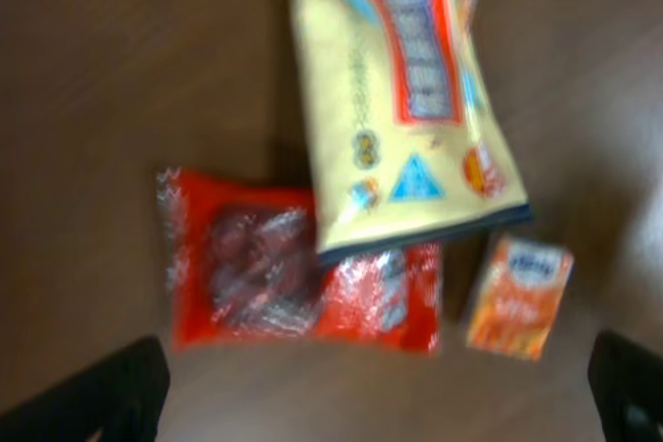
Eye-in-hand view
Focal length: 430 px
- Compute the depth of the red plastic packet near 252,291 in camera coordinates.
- 257 mm
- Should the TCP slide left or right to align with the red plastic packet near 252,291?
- Left
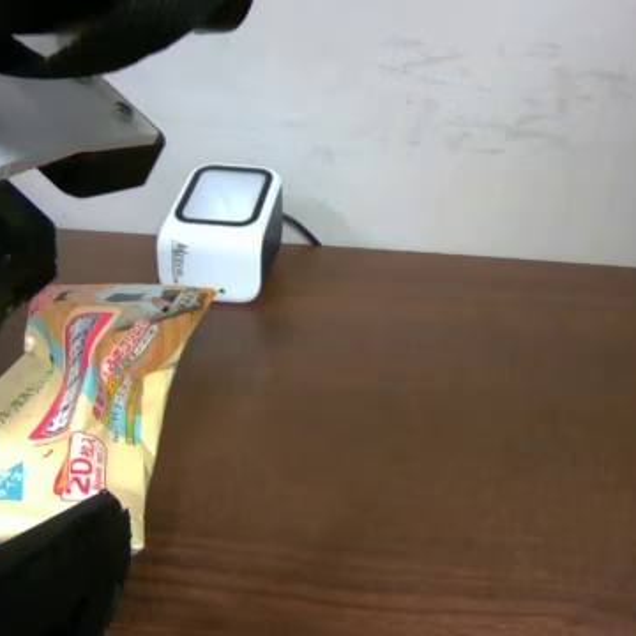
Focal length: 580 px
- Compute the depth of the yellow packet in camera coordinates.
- 302 mm
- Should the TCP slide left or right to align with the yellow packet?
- Left
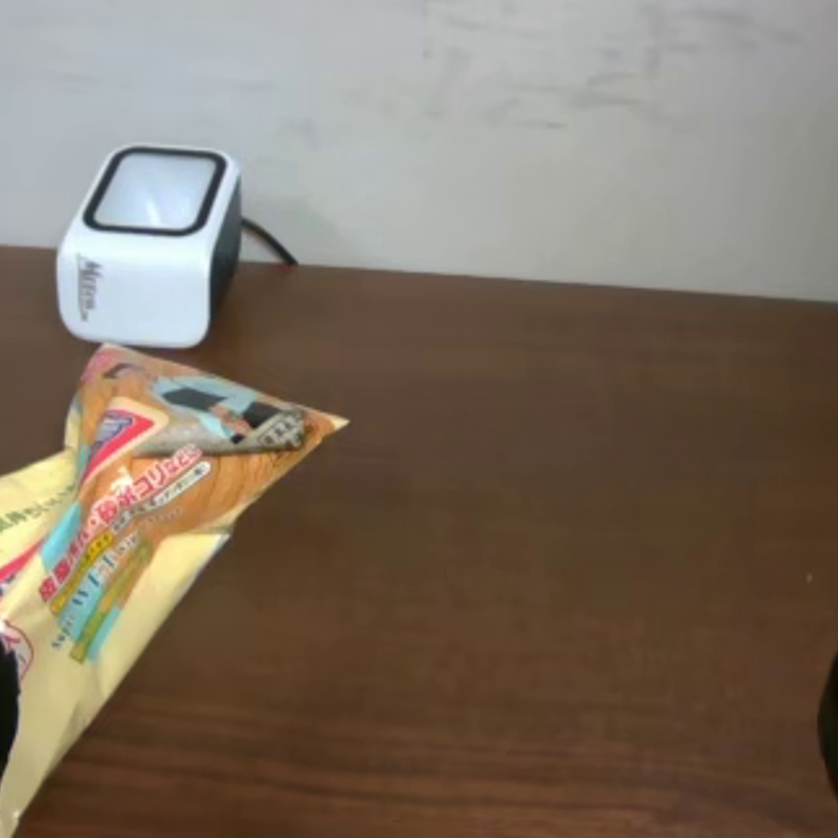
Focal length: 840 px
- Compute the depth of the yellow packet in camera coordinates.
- 285 mm
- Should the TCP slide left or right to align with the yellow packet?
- Left
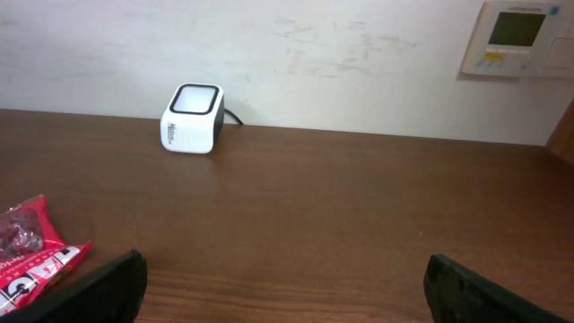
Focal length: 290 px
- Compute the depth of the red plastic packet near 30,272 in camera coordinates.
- 244 mm
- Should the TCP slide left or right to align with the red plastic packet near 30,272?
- Left
